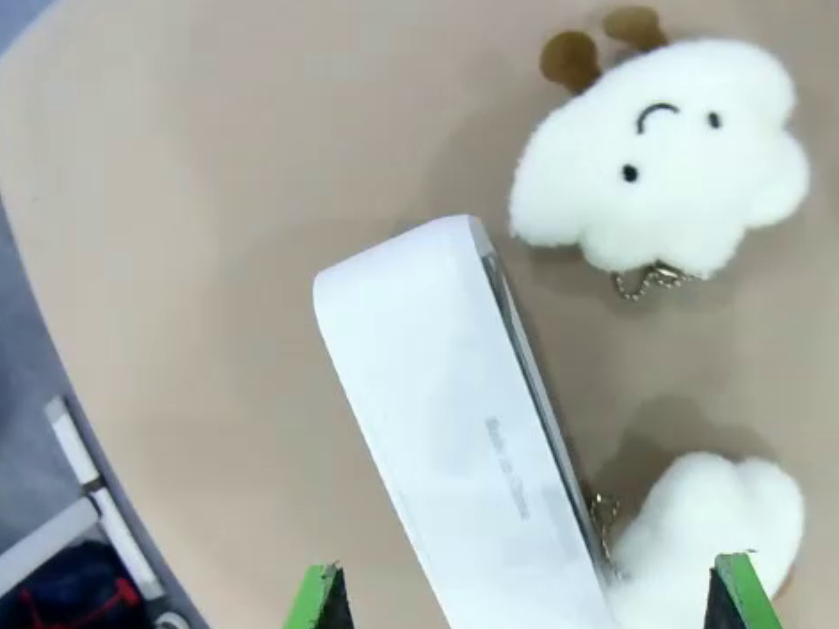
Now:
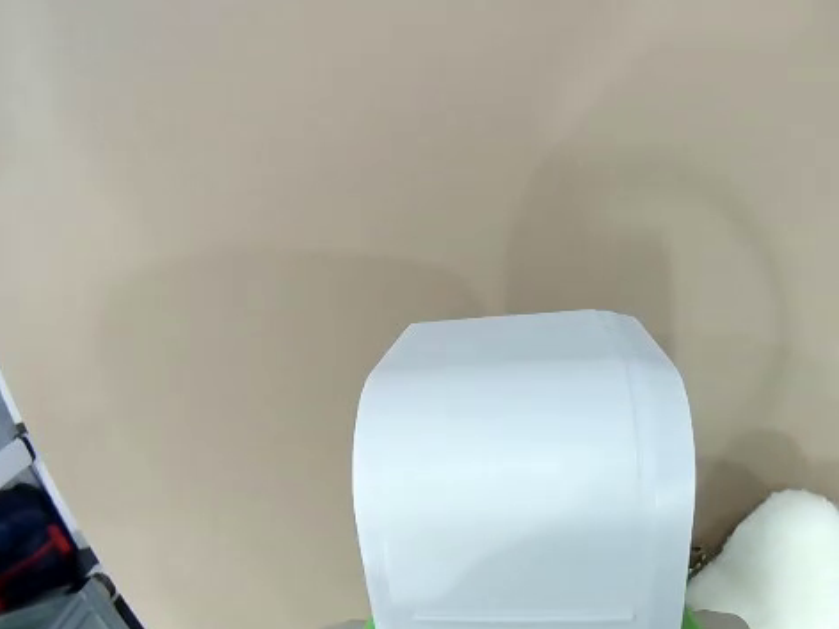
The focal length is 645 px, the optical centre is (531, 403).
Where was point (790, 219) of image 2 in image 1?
hidden
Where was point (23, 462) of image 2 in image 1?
[90, 519]
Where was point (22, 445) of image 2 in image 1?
[88, 503]
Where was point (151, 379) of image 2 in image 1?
[196, 394]
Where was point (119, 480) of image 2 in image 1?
[173, 474]
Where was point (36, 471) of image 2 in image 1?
[103, 528]
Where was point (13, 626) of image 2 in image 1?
out of view
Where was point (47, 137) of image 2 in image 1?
[108, 220]
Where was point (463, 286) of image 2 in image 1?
hidden
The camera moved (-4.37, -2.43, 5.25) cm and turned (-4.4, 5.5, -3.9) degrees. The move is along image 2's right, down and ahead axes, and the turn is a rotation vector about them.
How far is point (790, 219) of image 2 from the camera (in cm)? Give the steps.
Match in image 1: hidden, so can't triangulate
Depth ≈ 16.8 cm
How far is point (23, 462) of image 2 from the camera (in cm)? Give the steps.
Match in image 1: (90, 519)
Lens distortion: too large to triangulate
Depth ≈ 103.5 cm
